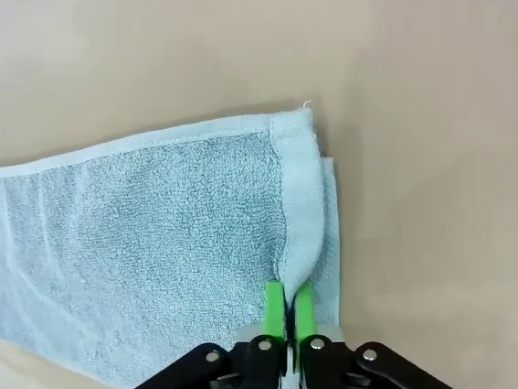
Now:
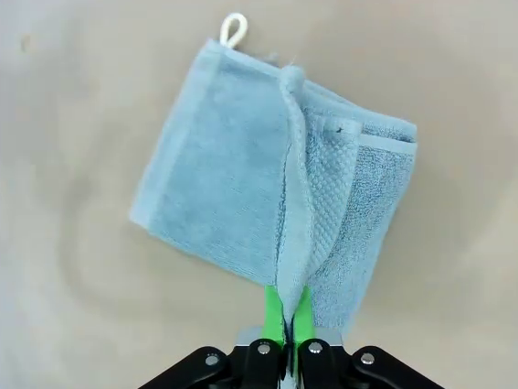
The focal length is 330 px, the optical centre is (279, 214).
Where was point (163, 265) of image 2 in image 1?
[19, 348]
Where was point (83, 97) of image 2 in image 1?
out of view
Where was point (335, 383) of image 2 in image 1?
on the gripper
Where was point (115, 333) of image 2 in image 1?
[24, 388]
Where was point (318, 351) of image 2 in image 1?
on the gripper
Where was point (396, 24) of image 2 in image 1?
[77, 82]
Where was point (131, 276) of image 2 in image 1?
[11, 352]
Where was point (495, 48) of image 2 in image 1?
[244, 37]
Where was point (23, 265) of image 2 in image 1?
out of view
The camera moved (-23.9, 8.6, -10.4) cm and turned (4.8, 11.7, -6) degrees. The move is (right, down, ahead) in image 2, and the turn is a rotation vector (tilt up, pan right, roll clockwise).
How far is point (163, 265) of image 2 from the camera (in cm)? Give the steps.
Match in image 1: (19, 348)
Lens distortion: too large to triangulate
Depth ≈ 28.6 cm
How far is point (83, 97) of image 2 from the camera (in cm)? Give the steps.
Match in image 1: out of view, so can't triangulate
Depth ≈ 26.0 cm
